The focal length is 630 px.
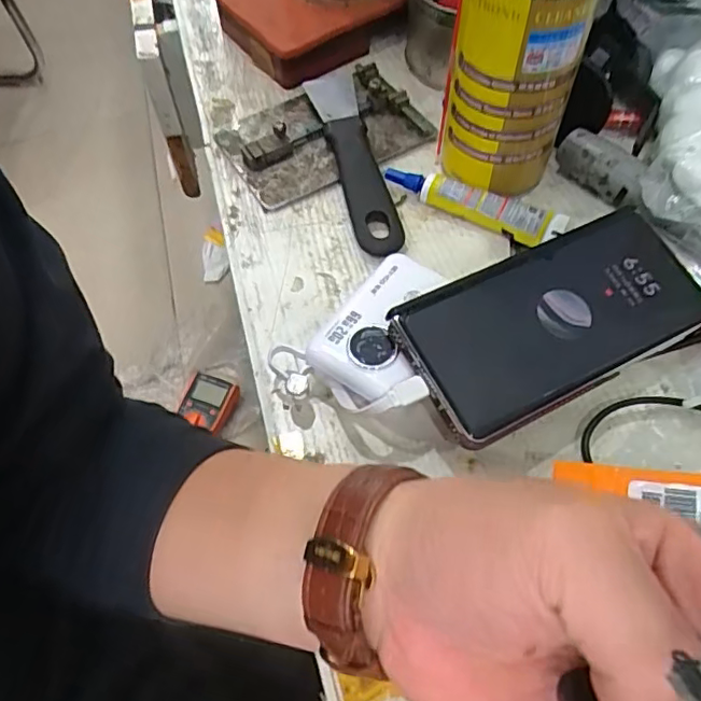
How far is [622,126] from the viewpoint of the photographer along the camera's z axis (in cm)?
41.9

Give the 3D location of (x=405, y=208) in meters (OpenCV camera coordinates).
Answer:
(0.034, -0.089, 0.396)

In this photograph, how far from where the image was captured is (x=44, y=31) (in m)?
2.213

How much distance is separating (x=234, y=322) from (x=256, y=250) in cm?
92.9

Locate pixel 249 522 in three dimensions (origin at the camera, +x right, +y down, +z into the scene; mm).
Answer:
(-37, 63, 229)

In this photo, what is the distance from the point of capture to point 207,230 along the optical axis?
4.509 ft

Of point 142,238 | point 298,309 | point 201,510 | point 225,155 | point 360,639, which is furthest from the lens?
point 142,238

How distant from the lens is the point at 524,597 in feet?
0.488

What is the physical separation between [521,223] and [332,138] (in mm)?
138

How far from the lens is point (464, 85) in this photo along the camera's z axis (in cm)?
34.5

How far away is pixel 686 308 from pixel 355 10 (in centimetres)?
29.7

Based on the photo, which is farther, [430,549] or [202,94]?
[202,94]

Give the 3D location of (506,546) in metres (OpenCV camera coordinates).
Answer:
(0.037, 0.047, 0.150)

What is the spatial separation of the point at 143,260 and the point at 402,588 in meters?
1.404

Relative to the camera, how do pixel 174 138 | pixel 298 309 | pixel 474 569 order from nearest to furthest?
pixel 474 569, pixel 298 309, pixel 174 138

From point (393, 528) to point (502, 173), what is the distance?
10.37 inches

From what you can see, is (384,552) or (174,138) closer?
(384,552)

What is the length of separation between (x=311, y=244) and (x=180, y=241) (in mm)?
1108

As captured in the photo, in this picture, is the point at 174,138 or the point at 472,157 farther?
the point at 174,138

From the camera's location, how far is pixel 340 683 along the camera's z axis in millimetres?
255

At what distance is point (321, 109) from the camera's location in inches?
17.09

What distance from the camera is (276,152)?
16.07 inches

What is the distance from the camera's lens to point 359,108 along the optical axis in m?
0.437
